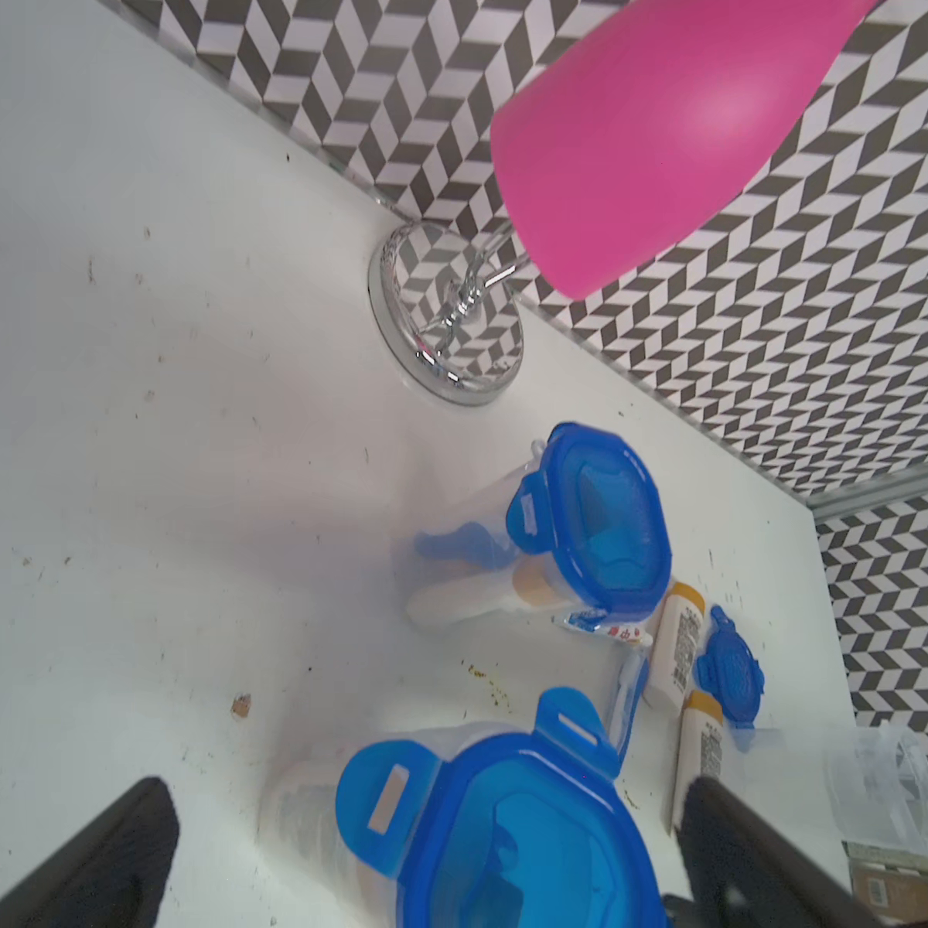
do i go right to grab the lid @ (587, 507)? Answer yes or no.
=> yes
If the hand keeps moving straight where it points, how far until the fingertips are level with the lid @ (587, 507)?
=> 0.15 m.
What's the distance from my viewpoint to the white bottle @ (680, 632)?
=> Around 0.46 m.
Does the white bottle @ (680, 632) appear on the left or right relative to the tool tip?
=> Right for the white bottle @ (680, 632).
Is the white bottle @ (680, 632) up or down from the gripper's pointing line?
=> It's down in the gripper's frame.
